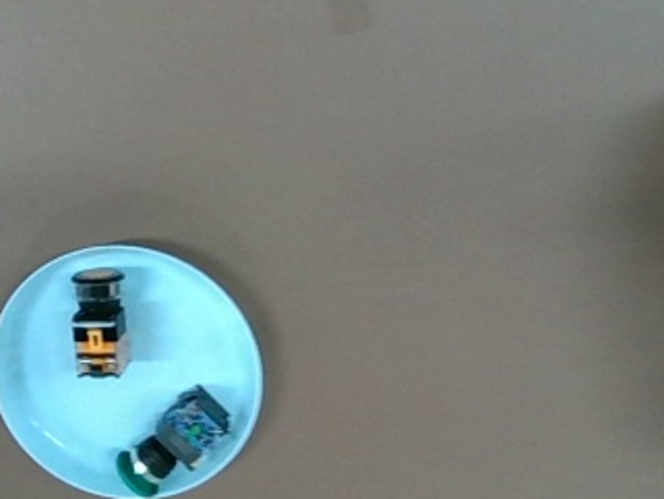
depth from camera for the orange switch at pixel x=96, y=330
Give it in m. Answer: 0.496 meters
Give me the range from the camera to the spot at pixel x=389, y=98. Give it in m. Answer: 0.506 meters
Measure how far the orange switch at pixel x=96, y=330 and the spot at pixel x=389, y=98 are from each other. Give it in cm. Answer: 23.5 centimeters
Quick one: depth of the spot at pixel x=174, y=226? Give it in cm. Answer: 52.2 centimeters
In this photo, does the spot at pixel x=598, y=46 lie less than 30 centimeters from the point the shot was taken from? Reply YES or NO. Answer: NO
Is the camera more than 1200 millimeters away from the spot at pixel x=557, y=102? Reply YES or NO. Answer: NO
